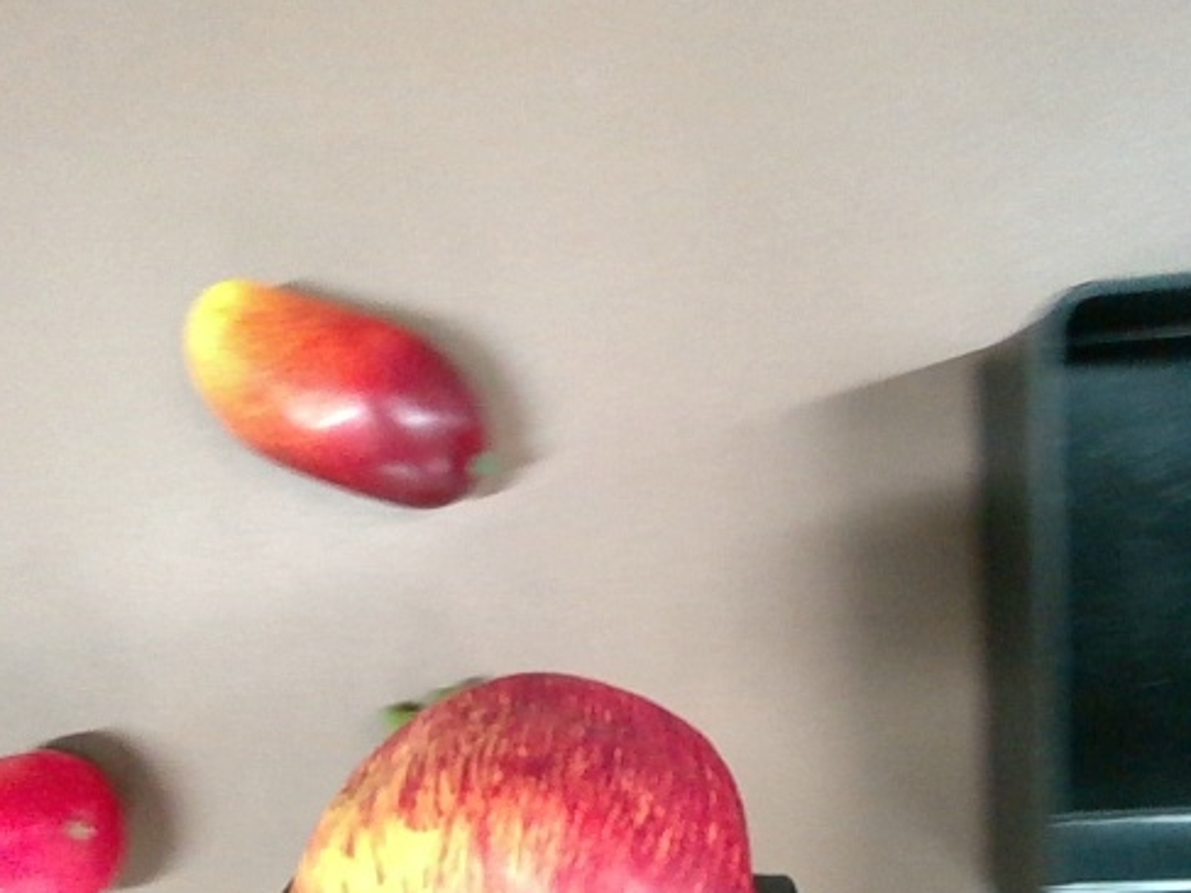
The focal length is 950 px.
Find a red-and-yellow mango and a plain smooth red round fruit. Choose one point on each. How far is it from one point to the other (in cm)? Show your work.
Red-and-yellow mango: at (331, 392), depth ≈ 32.5 cm
Plain smooth red round fruit: at (15, 840), depth ≈ 37.1 cm
Offset in the image plane ≈ 21.7 cm
Depth offset = 37.1 − 32.5 = 4.6 cm
Total distance = √(offset in the image plane² + depth offset²) = √(21.7² + 4.6²) = 22.2 cm
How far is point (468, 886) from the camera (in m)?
0.111
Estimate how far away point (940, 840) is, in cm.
38.7
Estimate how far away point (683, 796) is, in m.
0.126
